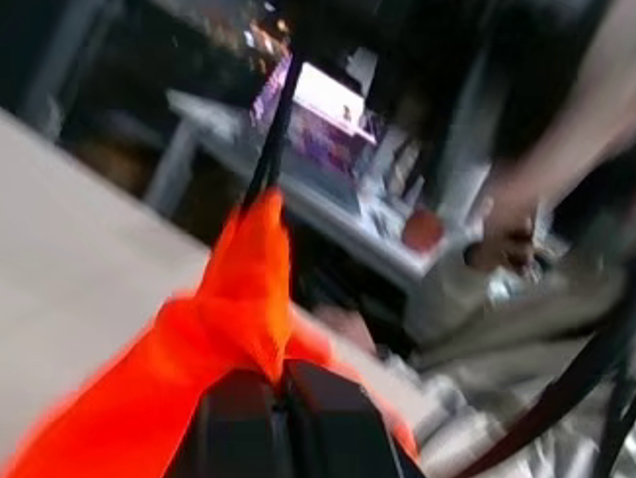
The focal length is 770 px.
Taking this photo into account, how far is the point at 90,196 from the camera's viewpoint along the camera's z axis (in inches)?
27.80

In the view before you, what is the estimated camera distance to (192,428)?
72 millimetres

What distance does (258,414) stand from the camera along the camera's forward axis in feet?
0.247

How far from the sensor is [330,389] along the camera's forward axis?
3.31 inches
